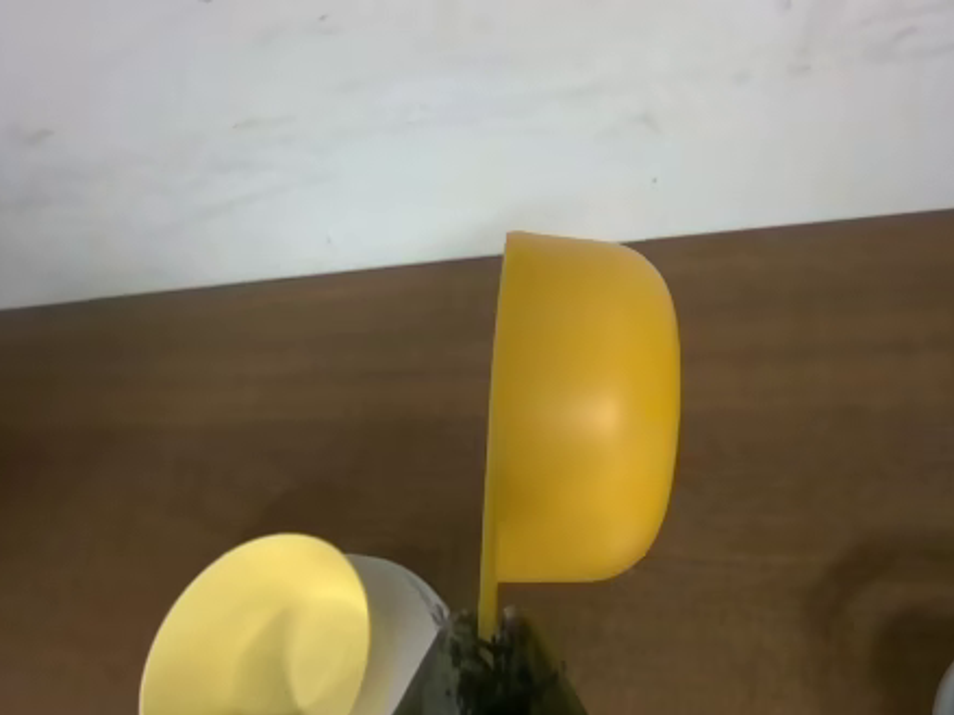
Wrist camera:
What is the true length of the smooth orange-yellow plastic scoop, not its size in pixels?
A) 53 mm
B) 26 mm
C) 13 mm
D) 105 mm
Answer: A)
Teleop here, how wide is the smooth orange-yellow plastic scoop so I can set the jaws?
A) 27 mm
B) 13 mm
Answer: A)
